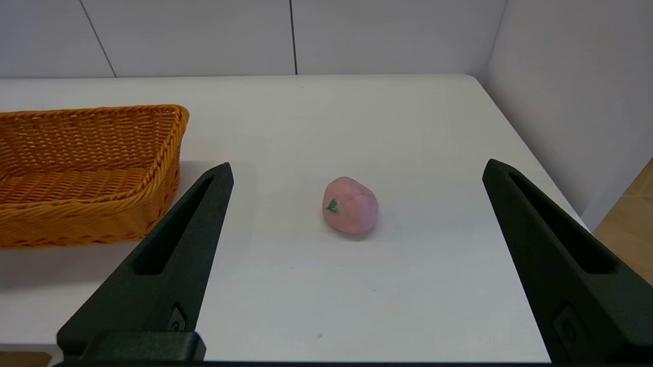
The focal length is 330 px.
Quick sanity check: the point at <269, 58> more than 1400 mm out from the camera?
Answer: No.
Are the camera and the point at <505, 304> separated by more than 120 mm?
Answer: Yes.
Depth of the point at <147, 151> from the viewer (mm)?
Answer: 412
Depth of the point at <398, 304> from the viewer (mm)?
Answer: 270
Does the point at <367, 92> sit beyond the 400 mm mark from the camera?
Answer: Yes.
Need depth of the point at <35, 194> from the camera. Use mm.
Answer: 386
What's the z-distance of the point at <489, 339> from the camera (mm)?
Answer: 245
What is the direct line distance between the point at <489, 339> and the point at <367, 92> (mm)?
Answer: 456
